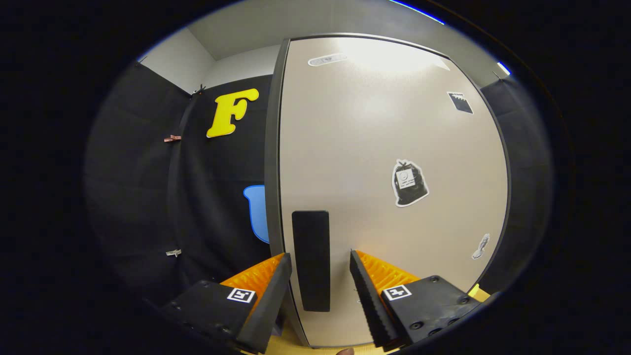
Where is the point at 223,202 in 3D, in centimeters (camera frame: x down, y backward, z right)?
(11.4, -64.2, -44.3)

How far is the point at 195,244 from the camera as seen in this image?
1.928 ft

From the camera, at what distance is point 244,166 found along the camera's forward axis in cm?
67.1

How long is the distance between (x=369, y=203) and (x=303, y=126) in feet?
0.38

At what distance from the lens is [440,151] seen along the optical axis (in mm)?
160

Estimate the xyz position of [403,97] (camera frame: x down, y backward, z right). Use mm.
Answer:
(-129, -161, 116)

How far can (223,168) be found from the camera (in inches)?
25.69

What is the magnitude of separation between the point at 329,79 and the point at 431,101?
157 millimetres

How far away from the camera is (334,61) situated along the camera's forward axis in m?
0.17

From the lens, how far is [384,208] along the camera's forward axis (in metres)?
0.15

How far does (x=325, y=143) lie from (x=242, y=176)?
2.013 ft

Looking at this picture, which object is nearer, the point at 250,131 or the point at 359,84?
the point at 359,84

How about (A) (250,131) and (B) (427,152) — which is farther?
(A) (250,131)

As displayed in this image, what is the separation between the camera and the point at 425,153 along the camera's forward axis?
158mm

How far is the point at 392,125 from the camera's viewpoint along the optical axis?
16.0 cm

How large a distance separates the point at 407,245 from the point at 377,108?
0.19 metres

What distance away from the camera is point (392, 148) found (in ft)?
0.52

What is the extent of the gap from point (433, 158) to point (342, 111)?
13.1 cm

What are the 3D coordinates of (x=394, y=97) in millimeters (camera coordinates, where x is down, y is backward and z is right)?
(-124, -161, 100)

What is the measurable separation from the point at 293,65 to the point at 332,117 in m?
0.12
